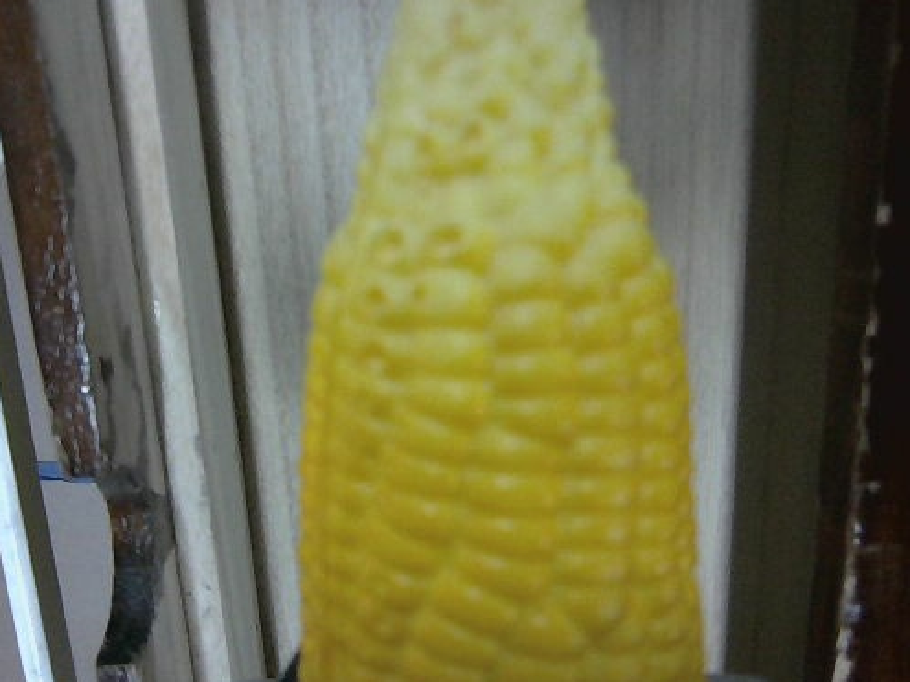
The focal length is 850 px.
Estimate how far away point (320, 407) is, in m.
0.12
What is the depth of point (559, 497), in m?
0.10
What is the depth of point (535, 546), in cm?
10.3
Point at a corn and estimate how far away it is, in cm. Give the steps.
Position in the image: (499, 589)
Opposite edges: (313, 324), (679, 324)
Size in the image = 679 - 313 = 366 px
Actual size ≈ 4.8 cm
Depth = focal length · actual size / size in the image = 850 · 4.8 / 366 = 11.1 cm
